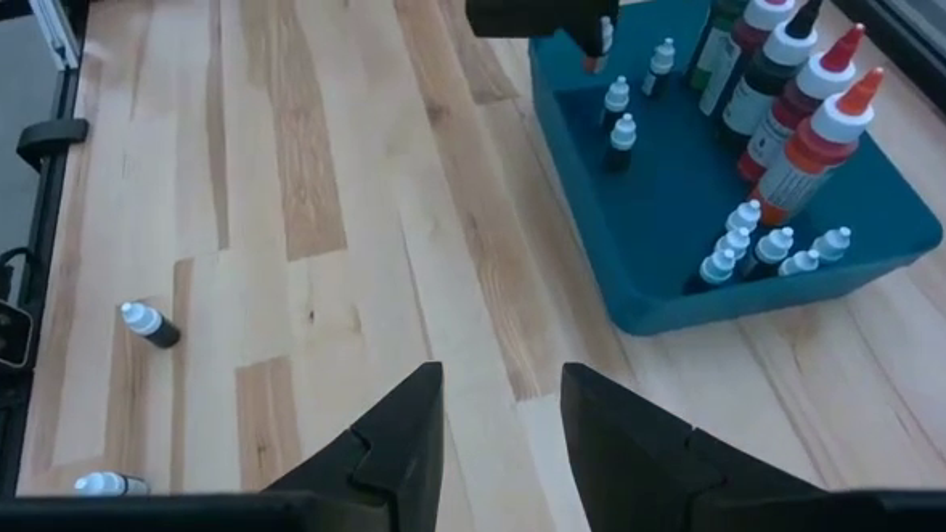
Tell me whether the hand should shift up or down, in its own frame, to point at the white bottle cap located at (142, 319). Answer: It's down.
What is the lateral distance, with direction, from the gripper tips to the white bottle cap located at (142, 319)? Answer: That's 0.213 m left.
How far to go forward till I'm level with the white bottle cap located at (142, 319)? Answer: 0.212 m forward.
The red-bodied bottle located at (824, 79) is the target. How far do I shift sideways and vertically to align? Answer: Just 0.214 m right and 0.067 m up.
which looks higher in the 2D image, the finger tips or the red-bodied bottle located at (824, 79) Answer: The red-bodied bottle located at (824, 79) is higher in the 2D image.
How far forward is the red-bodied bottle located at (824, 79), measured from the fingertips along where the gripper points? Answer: Something like 0.242 m.
